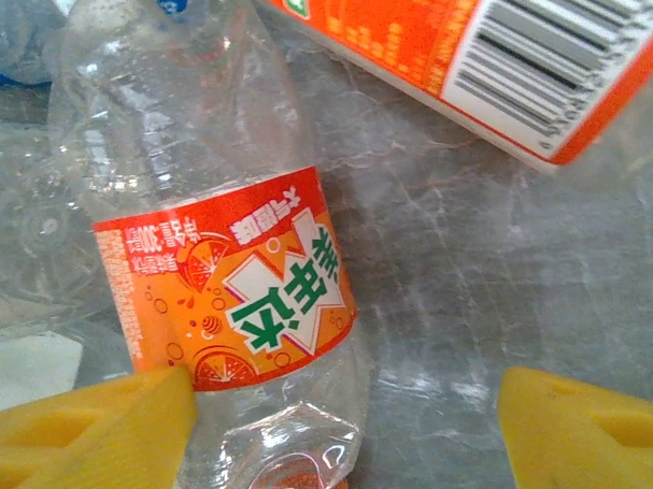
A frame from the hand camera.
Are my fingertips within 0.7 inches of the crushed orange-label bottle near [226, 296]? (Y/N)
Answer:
N
